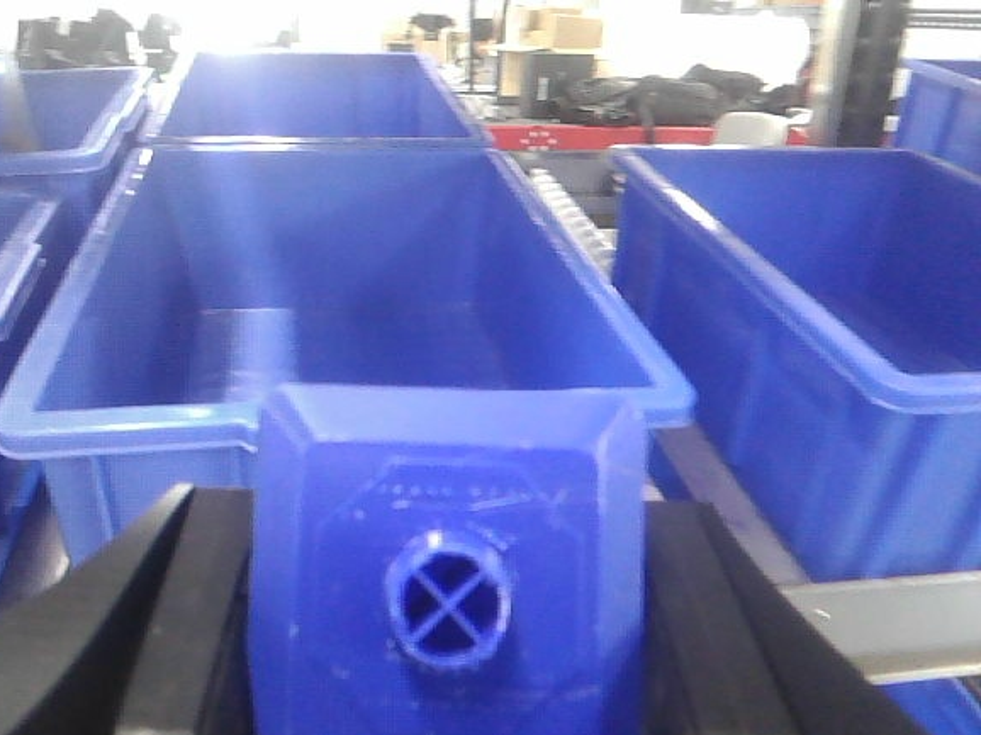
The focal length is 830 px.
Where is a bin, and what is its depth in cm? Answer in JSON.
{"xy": [236, 272], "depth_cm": 81.5}
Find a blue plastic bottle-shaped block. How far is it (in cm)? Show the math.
Pixel: (447, 611)
Edge pixels: (252, 583), (643, 591)
Span in pixels = sqrt((643 - 252)^2 + (591 - 583)^2) = 391 px
True span: about 4.3 cm
Depth = focal length * true span / span in pixels = 830 * 4.3 / 391 = 9.1 cm
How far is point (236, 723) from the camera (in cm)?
9.1
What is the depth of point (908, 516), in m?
0.520
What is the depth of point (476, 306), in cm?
78.0
